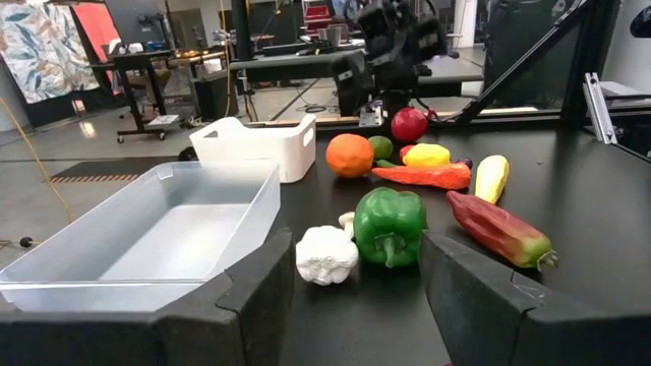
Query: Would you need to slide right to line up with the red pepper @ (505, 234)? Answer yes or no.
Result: yes
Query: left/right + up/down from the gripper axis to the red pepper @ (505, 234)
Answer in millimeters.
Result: right 163 millimeters, down 99 millimeters
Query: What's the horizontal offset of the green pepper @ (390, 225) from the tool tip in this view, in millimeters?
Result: right 46 millimeters
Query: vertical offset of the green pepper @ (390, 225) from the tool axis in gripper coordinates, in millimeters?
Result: down 82 millimeters
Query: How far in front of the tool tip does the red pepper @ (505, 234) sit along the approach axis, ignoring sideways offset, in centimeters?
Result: 19.1 centimeters
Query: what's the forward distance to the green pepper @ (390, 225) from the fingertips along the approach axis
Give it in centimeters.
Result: 17.7 centimeters
